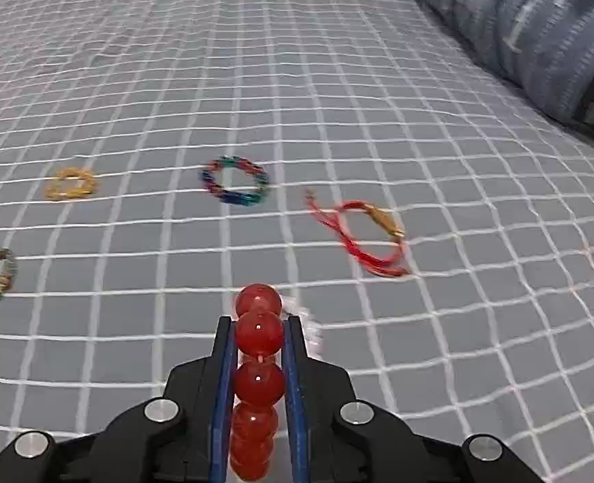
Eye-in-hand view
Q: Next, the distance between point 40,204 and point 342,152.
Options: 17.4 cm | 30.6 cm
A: 30.6 cm
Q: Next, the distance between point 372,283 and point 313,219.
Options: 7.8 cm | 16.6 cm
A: 7.8 cm
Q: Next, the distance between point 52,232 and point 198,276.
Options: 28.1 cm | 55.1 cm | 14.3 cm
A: 14.3 cm
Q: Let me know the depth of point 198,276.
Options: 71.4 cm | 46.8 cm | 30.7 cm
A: 30.7 cm
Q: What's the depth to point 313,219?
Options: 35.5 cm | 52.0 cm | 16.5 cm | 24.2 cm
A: 35.5 cm
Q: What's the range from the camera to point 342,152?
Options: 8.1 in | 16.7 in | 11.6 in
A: 16.7 in
